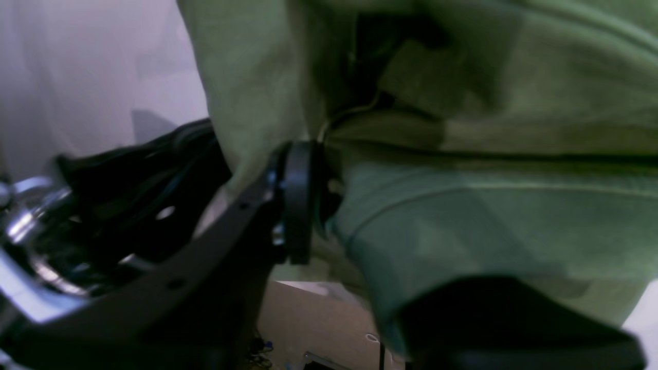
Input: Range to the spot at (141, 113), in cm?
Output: Looking through the camera, the spot at (141, 113) is about 20.1 cm away.
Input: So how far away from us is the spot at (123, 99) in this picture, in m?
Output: The spot at (123, 99) sits 0.201 m from the camera.
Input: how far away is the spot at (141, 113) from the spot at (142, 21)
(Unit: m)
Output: The distance of the spot at (142, 21) from the spot at (141, 113) is about 0.062 m.
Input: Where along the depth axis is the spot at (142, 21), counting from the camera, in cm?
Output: Seen from the camera, the spot at (142, 21) lies at a depth of 16.8 cm.
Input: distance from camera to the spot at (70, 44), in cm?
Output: The camera sees the spot at (70, 44) at a depth of 19.4 cm.
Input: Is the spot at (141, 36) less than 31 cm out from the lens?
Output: yes
